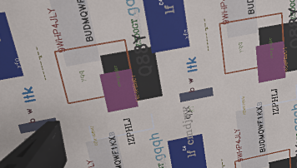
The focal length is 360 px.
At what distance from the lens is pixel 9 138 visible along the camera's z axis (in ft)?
0.586

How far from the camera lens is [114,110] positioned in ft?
0.582

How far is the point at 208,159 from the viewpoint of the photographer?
19.1 centimetres

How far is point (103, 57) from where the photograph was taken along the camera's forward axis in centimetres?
16.8
